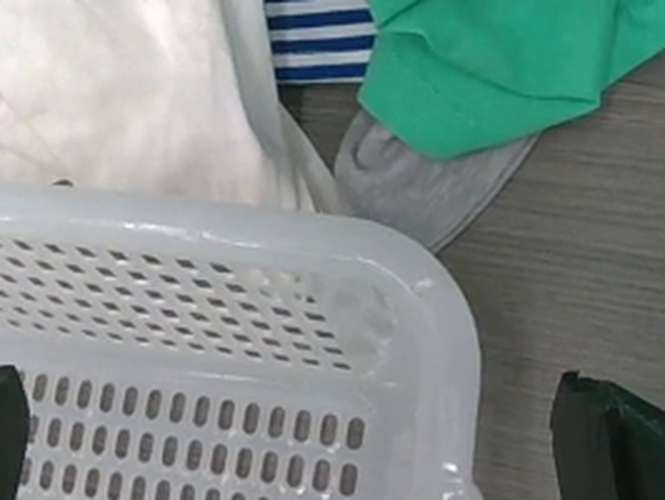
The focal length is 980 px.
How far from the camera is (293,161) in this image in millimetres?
346

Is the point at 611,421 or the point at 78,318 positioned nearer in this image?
the point at 611,421

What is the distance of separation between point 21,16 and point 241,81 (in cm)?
7.4

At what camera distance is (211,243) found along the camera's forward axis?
0.257 meters

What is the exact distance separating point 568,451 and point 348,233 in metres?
0.110

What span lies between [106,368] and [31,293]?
0.053m

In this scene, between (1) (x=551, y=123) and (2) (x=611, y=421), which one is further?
(1) (x=551, y=123)

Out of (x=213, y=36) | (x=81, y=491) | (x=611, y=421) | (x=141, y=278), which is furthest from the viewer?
(x=81, y=491)

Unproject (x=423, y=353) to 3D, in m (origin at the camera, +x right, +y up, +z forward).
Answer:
(0.022, -0.025, 0.239)

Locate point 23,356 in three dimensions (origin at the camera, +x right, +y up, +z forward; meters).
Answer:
(-0.118, -0.041, 0.370)

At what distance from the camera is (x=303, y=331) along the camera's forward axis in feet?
0.990

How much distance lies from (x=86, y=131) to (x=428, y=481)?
0.569 ft

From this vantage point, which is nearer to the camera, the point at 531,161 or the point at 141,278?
the point at 141,278

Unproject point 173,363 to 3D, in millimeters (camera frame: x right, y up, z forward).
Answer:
(-58, -41, 354)

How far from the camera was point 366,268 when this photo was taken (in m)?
0.246

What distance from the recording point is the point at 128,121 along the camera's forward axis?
0.330 metres

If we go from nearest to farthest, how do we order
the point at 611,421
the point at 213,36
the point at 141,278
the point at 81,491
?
1. the point at 611,421
2. the point at 141,278
3. the point at 213,36
4. the point at 81,491

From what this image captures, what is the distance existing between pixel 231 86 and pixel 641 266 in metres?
0.149

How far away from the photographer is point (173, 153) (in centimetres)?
33.1

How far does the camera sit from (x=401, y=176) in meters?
0.346

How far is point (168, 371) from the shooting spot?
356mm

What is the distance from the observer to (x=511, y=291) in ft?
1.115

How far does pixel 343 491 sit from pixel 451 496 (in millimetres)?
112
